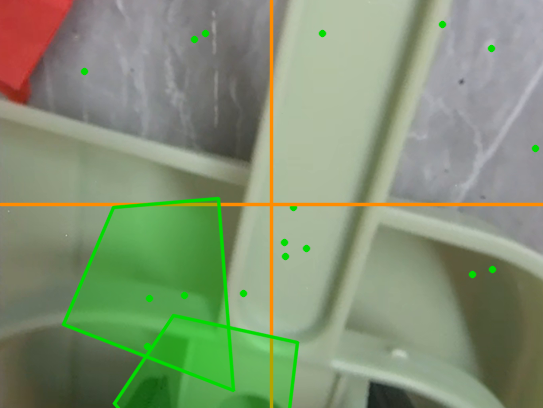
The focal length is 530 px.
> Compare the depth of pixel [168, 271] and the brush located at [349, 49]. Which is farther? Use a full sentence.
For pixel [168, 271] versus the brush located at [349, 49], the deeper object is pixel [168, 271].
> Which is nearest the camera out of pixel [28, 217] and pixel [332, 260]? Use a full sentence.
Depth-wise, of pixel [28, 217] and pixel [332, 260], the nearer is pixel [332, 260].
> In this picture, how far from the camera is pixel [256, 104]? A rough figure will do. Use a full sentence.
Judging by eye, pixel [256, 104] is 0.10 m from the camera.
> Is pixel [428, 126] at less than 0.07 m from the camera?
no
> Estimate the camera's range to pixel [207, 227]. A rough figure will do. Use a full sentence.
Measured from the camera, pixel [207, 227] is 0.11 m away.
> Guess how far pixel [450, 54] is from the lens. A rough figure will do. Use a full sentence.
The depth at pixel [450, 54] is 0.09 m.
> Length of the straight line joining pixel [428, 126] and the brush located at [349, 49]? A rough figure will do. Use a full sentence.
The distance from pixel [428, 126] to the brush located at [349, 49] is 0.04 m.
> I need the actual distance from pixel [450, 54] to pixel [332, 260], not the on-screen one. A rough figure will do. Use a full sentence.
From pixel [450, 54] to pixel [332, 260] it is 0.04 m.
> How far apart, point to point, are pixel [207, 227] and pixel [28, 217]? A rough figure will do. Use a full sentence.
The real-world distance between pixel [207, 227] and pixel [28, 217] is approximately 0.04 m.
